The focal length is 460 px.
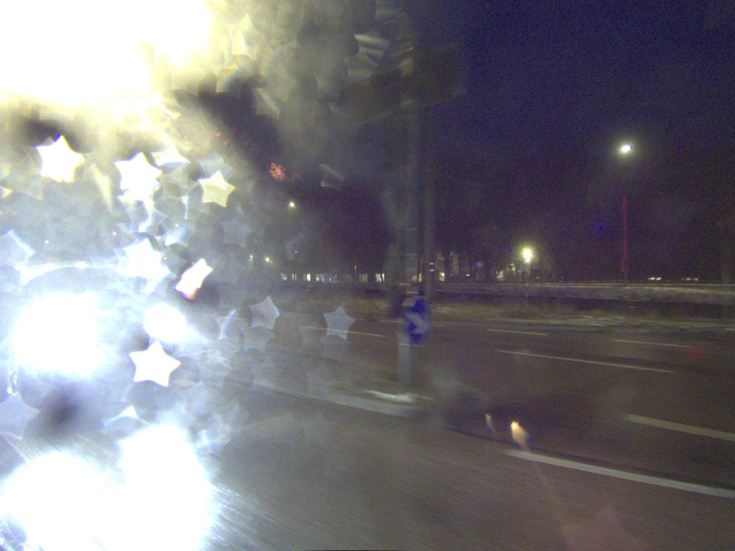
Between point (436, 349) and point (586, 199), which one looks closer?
point (436, 349)

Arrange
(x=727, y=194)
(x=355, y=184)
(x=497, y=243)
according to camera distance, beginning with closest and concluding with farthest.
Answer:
(x=727, y=194)
(x=497, y=243)
(x=355, y=184)

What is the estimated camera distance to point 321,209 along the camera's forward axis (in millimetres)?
66232

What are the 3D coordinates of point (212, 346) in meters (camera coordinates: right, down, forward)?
(-2.99, 1.34, 8.76)

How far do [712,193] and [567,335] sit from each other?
124 feet

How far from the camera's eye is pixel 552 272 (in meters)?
49.1

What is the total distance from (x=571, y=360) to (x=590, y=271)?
4342cm

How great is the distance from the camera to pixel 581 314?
14.0m

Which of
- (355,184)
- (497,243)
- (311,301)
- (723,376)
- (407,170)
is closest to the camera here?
(407,170)

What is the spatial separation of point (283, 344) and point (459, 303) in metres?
9.66

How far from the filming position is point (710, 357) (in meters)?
8.63

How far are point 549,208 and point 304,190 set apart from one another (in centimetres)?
3319

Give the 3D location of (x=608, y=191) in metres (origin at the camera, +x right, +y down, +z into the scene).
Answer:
(26.62, -9.02, 51.34)

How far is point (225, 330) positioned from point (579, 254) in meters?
44.0

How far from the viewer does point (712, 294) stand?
2325 cm

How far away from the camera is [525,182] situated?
5009cm

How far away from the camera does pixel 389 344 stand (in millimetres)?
10299

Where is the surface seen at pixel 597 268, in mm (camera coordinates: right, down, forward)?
(23651, -705, 47910)

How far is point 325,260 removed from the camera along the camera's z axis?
6558cm

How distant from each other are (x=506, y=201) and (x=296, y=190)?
31719 mm

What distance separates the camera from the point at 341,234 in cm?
7190

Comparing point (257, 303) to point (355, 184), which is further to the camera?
point (355, 184)

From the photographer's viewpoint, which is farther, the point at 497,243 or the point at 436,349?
the point at 497,243
